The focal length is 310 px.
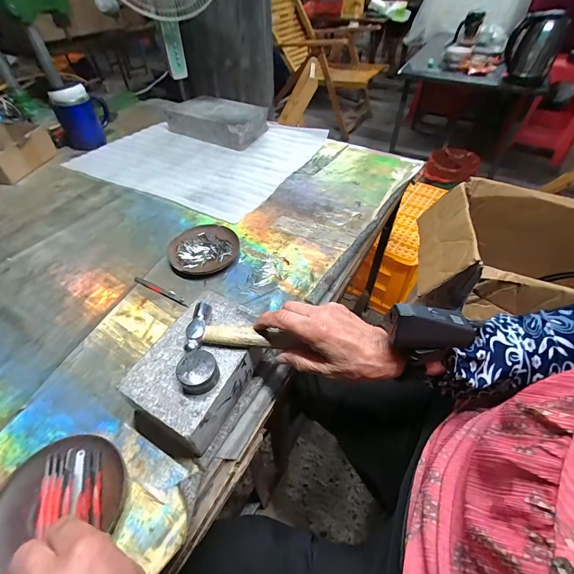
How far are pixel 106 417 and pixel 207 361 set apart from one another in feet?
0.500

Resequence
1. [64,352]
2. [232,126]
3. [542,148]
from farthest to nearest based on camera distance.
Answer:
1. [542,148]
2. [232,126]
3. [64,352]

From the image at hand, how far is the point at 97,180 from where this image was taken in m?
0.685

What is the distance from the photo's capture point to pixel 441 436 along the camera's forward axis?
1.074ft

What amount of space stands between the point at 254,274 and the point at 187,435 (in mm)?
266

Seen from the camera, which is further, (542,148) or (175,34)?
(542,148)

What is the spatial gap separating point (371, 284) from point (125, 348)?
2.726 ft

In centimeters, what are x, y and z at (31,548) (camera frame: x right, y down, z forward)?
(-16.9, 17.3, 20.3)

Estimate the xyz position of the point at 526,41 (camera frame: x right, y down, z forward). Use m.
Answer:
(0.962, -0.985, 1.234)

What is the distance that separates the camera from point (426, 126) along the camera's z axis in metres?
2.398

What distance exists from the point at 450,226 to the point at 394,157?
30.3 cm

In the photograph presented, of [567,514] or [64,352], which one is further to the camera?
[64,352]

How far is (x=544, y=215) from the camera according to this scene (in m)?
0.541

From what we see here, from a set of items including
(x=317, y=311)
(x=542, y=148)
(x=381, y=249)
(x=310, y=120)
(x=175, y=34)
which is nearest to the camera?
(x=317, y=311)

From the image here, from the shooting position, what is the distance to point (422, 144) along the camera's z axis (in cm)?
252.3

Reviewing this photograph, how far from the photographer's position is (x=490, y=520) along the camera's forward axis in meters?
0.204

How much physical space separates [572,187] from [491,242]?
4.665ft

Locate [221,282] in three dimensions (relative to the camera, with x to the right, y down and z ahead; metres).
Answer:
(-0.102, -0.008, 0.479)

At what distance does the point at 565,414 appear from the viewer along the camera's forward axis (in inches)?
7.43

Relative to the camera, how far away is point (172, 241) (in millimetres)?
523

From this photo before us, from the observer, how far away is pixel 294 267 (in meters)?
0.502

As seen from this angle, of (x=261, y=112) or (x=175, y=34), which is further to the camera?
(x=175, y=34)

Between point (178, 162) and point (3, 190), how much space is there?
0.366 m
